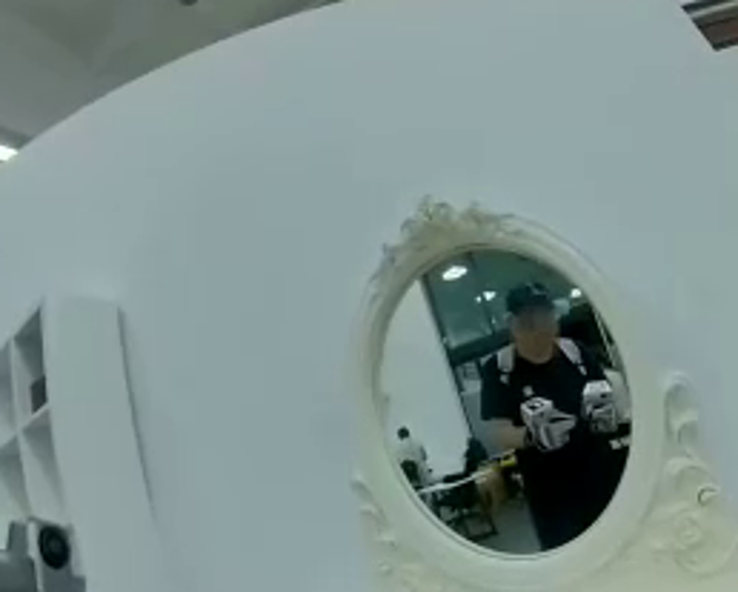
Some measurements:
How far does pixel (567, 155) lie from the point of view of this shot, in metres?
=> ~0.743 metres
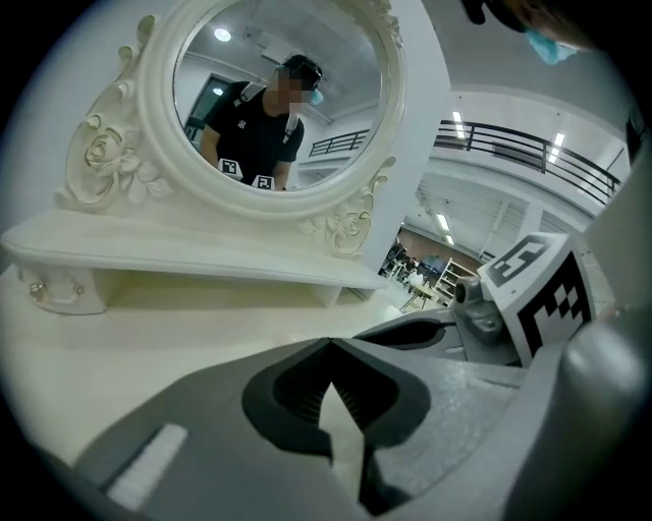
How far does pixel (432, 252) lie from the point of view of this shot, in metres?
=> ~3.870 metres
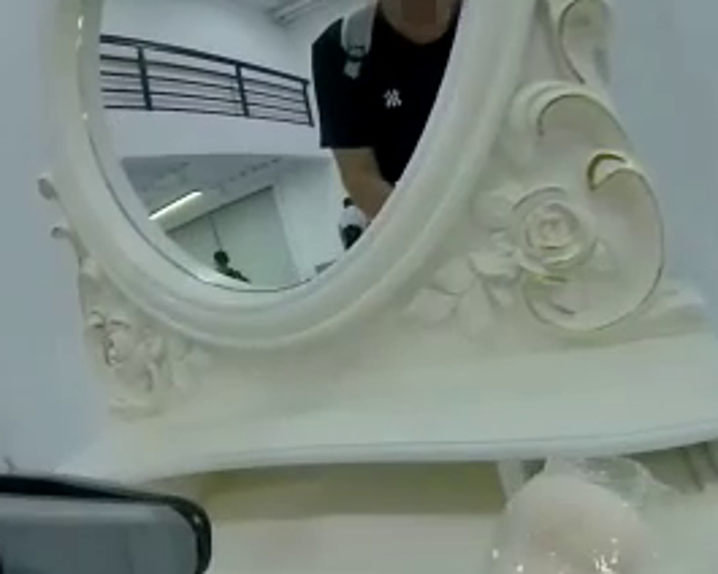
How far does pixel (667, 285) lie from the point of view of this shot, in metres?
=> ~0.253 metres
